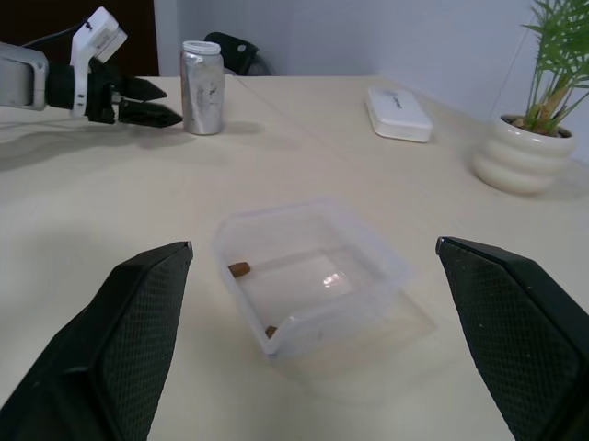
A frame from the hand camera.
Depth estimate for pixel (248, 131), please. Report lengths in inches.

About 19.7 inches.

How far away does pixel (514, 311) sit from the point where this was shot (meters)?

About 0.069 meters.

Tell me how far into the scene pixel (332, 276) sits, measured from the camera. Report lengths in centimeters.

About 27.7 centimeters.

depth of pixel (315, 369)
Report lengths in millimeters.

About 206 millimeters.

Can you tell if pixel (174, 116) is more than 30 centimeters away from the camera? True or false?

True.

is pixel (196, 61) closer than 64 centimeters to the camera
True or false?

True.

